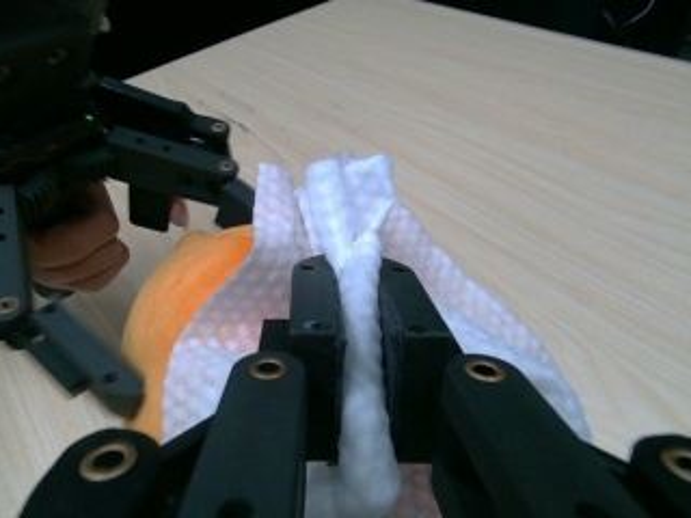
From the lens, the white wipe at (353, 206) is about 14.4cm away.
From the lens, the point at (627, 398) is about 22.1cm away.
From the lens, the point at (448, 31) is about 53.8cm away.
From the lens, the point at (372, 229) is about 12.7cm away.
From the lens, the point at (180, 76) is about 49.7cm away.
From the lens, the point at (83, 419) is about 21.7cm away.
